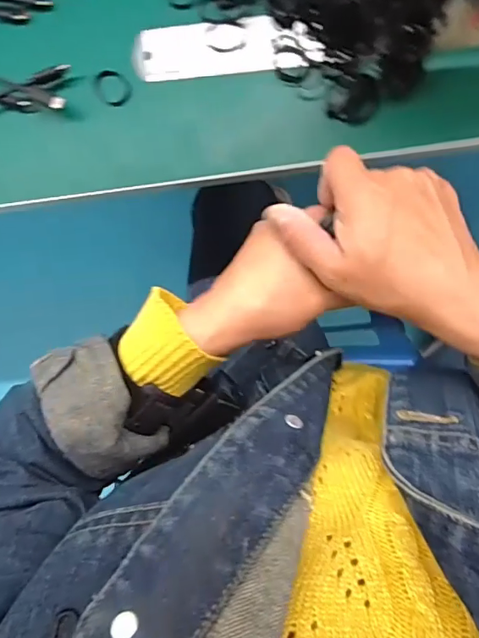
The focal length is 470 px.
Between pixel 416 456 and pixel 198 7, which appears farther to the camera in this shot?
pixel 198 7

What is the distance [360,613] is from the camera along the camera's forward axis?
0.587 ft

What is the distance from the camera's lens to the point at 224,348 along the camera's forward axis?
28.4 centimetres

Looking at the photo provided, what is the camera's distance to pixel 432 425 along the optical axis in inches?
9.22

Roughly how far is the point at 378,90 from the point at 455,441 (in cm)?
24.1

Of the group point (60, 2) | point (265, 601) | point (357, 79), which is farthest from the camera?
point (60, 2)

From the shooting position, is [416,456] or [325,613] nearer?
[325,613]

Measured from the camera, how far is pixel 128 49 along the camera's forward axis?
35.2 centimetres

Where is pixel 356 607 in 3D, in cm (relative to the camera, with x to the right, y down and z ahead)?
(4.4, 10.9, 17.9)

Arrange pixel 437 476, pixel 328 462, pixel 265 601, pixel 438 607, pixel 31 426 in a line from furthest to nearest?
pixel 31 426 → pixel 328 462 → pixel 437 476 → pixel 438 607 → pixel 265 601

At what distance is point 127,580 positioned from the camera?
16.2 cm

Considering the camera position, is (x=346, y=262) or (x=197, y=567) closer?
(x=197, y=567)

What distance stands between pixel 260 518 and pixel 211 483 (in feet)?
0.08

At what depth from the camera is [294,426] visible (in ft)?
0.73

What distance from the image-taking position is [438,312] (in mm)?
241

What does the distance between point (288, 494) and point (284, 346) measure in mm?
308

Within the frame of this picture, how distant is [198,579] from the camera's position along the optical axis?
158 millimetres

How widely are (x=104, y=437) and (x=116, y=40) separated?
287 millimetres

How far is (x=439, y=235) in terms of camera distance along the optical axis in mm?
245

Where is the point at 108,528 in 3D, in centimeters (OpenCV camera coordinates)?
(-5.3, 8.5, 19.3)

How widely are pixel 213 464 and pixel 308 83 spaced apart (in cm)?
27.3

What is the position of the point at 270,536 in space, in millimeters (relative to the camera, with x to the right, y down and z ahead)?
(11, 80, 174)

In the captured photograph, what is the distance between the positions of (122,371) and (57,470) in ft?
0.24
